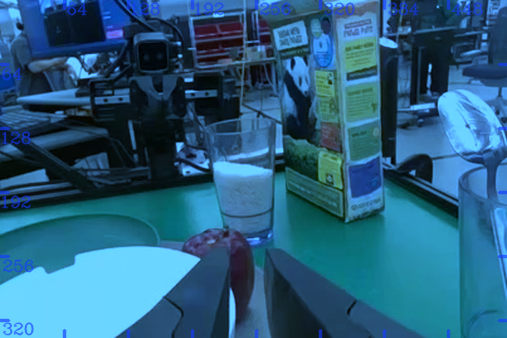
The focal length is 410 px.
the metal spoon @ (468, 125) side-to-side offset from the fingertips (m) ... 0.17 to the right
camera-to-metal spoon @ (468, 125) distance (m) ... 0.28
